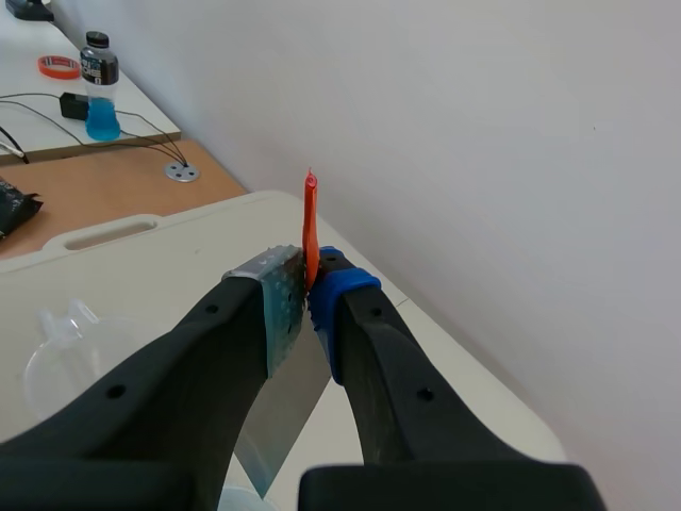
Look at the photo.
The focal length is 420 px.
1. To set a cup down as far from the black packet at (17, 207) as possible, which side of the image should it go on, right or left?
right
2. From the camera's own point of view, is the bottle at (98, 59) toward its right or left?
left
